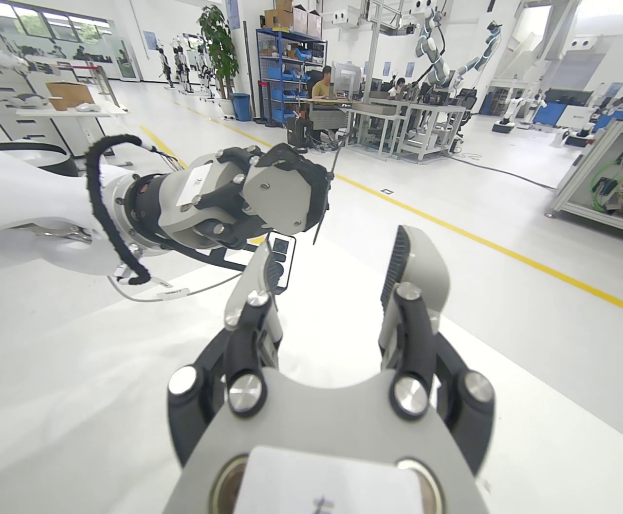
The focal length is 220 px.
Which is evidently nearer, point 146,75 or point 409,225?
point 409,225

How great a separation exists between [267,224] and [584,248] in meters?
2.863

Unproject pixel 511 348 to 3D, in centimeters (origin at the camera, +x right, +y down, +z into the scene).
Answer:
(92.1, 55.2, 110.3)

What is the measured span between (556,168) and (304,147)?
14.505 ft

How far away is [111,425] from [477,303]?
1.584 metres

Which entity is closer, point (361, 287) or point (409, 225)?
point (361, 287)

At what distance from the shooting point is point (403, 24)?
364.6 cm

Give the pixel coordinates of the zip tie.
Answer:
[334,165]

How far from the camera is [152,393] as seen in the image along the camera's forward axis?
0.270 m

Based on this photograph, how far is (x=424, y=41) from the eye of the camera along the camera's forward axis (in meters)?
2.767

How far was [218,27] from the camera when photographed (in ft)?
13.698

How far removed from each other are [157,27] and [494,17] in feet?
25.034

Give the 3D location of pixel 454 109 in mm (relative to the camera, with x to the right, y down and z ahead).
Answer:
(1944, -2045, 3377)

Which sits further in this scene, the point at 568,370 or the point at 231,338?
the point at 568,370

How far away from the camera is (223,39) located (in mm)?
4271

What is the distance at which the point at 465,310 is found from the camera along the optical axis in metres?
1.272

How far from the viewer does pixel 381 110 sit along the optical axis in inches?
135.64

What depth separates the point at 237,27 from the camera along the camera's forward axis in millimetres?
4152
